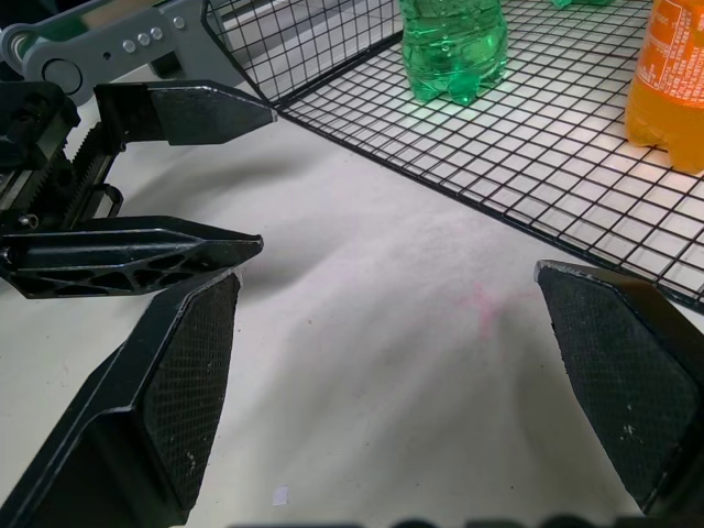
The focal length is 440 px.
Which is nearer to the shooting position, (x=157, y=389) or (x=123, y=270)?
(x=157, y=389)

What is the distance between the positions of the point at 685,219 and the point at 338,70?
0.249 meters

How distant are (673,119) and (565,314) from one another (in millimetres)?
134

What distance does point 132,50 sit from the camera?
0.294 metres

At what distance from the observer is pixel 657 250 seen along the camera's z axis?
0.515 ft

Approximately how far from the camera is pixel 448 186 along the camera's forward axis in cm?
21.2

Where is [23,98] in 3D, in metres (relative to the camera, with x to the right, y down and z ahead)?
(-0.112, -0.057, 0.150)

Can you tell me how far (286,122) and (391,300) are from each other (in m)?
0.178

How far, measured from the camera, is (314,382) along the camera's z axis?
154mm

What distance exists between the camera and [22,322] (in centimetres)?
21.5

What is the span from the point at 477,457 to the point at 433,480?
0.014 m

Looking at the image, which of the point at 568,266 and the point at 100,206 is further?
the point at 100,206

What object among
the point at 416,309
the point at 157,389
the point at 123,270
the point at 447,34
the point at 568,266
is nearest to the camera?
the point at 157,389

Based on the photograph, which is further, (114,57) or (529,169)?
(114,57)

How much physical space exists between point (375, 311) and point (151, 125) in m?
0.125

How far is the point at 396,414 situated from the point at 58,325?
0.170m

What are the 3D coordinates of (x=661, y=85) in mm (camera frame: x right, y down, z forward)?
(124, -70, 168)

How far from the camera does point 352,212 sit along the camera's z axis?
0.702 ft

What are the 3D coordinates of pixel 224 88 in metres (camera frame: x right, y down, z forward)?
(-0.051, -0.073, 0.182)

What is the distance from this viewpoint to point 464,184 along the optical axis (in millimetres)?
210

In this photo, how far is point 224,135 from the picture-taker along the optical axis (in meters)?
0.188

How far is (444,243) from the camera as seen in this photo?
7.28 inches

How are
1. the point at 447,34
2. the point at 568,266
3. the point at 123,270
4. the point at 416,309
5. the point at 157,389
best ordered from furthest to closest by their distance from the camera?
1. the point at 447,34
2. the point at 416,309
3. the point at 123,270
4. the point at 568,266
5. the point at 157,389
